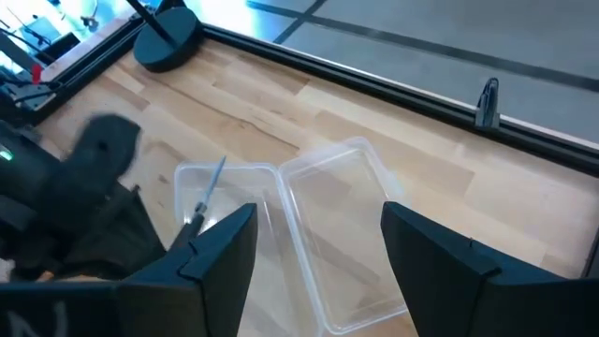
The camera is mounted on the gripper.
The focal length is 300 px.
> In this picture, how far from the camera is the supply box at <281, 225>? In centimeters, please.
The supply box at <281, 225> sits about 38.1 cm away.
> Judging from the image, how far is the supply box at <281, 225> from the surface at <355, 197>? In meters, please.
Looks like 0.098 m.
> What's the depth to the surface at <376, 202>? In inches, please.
Approximately 14.5 in.
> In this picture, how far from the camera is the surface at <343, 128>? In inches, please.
Around 17.3 in.
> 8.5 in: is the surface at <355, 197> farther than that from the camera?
yes
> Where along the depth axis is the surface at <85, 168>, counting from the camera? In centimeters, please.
Close to 16.4 cm.
